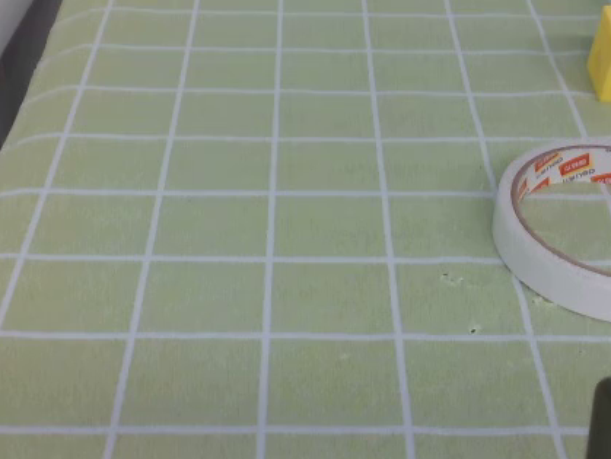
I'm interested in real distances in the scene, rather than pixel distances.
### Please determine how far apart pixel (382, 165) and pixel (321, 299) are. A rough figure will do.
Straight line: 9 centimetres.

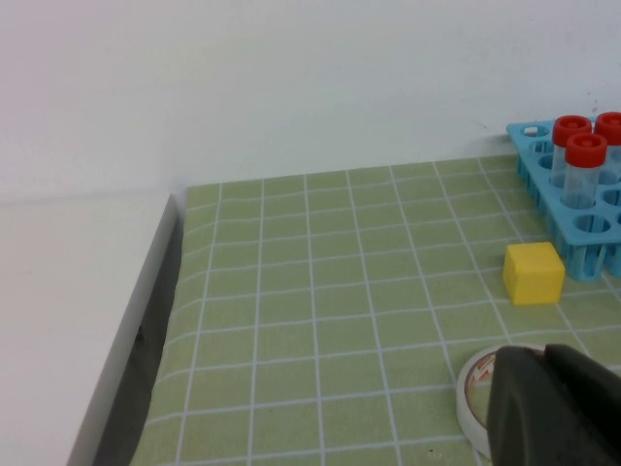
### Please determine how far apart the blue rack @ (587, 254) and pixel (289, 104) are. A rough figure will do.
Straight line: 35 centimetres.

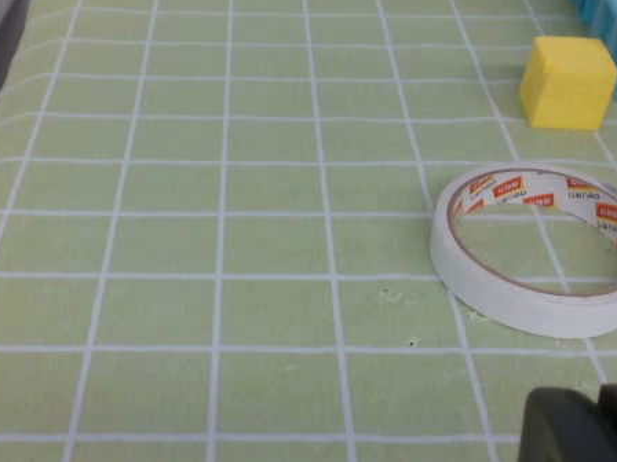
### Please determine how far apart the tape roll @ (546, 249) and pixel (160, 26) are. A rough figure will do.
Straight line: 29 centimetres.

